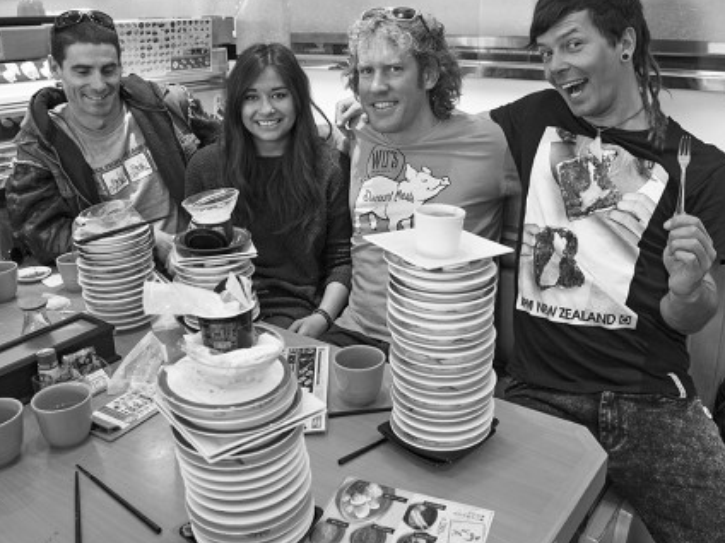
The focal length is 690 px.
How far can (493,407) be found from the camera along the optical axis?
49.7 inches

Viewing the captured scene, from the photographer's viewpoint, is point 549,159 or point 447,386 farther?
point 549,159

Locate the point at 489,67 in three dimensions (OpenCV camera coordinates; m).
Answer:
(0.49, -0.78, 2.60)

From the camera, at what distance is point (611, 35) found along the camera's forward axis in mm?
1690

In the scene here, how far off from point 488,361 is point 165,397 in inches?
21.5

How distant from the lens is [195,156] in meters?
2.21

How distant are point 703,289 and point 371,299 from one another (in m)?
0.87

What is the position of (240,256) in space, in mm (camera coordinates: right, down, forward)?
(-229, -28, 1300)

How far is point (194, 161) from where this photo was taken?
220cm

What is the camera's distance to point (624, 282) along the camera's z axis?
67.4 inches

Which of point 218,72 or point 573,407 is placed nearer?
point 573,407

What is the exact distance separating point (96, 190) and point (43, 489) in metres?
1.41

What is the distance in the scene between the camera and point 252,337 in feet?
3.08

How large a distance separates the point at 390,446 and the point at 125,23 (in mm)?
2504

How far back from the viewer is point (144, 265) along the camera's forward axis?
68.0 inches

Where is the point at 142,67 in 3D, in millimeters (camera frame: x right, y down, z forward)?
(-1003, -935, 3126)

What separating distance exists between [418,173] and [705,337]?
1050 millimetres

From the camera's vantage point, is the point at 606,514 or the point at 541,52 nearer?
the point at 606,514

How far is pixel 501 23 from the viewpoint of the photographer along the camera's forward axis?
2.57 metres

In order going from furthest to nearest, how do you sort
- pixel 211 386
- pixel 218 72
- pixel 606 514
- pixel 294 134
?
pixel 218 72, pixel 294 134, pixel 606 514, pixel 211 386

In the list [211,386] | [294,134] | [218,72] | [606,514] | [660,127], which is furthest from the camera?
[218,72]

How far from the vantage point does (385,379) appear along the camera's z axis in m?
1.44

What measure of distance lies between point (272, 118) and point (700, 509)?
151 cm
